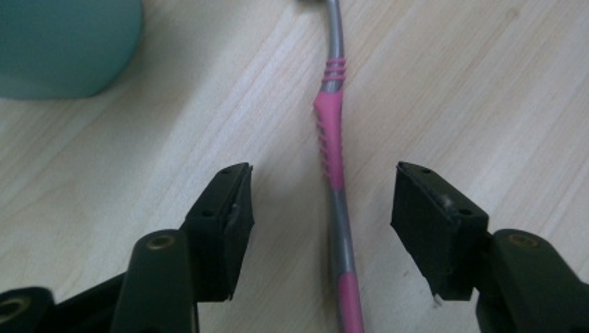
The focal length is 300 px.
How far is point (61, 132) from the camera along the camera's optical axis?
11.7 centimetres

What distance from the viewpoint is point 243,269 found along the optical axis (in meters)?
0.12

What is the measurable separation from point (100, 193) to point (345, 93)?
0.348ft

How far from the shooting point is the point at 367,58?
0.418 feet

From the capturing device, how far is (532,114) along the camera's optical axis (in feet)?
0.43

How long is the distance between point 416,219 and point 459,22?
98 mm

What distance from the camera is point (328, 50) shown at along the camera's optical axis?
126 millimetres

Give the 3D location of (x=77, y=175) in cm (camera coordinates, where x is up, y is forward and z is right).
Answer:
(-0.3, 11.7, -8.5)

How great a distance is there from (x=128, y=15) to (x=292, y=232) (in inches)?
4.00

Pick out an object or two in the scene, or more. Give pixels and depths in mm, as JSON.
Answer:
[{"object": "toothbrush", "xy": [332, 139], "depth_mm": 115}]

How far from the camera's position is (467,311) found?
0.13 meters

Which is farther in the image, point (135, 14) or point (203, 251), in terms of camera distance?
point (135, 14)

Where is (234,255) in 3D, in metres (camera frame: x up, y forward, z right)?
(-0.023, 0.077, -0.016)

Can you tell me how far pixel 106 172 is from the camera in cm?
11.8

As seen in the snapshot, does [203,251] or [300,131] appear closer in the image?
[203,251]

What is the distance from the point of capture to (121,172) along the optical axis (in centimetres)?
11.8

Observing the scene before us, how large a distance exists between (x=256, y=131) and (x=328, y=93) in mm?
33
